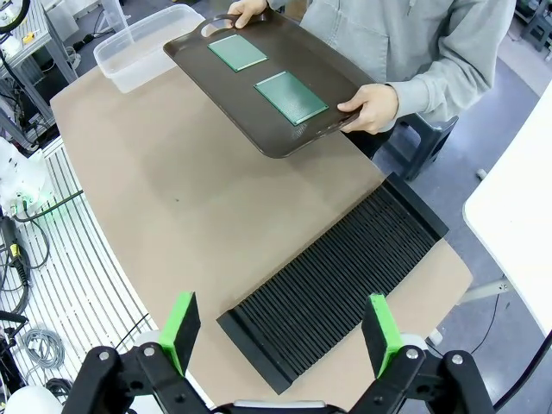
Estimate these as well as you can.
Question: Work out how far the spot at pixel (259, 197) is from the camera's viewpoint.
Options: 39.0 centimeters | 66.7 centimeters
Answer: 66.7 centimeters

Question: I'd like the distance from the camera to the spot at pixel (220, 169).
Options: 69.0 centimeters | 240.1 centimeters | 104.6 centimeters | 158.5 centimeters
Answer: 69.0 centimeters

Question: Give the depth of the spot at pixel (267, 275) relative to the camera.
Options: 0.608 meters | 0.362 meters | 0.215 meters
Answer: 0.608 meters

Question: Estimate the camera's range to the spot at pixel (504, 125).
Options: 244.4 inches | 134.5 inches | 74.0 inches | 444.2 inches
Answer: 74.0 inches

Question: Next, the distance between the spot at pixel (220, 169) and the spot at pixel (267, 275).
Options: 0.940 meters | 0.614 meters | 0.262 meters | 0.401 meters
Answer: 0.262 meters

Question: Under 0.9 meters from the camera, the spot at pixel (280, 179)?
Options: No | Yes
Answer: Yes

